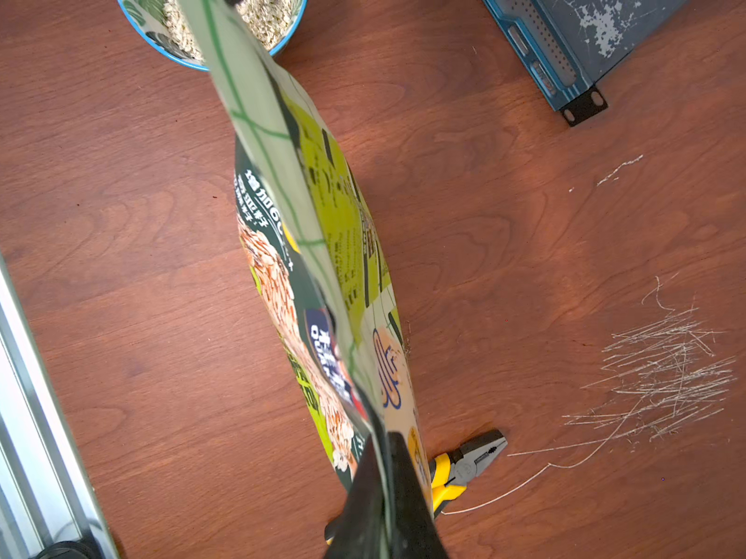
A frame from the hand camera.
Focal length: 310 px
> Is the bowl @ (147, 24) sitting left or right of the fingertips?
left
> How deep is the bowl @ (147, 24) relative to the fingertips, in the gripper's pointing direction?
roughly 7 in
> Need the vertical delta between the gripper's pointing axis and the bowl @ (147, 24) in gripper coordinates.
up: 5 in
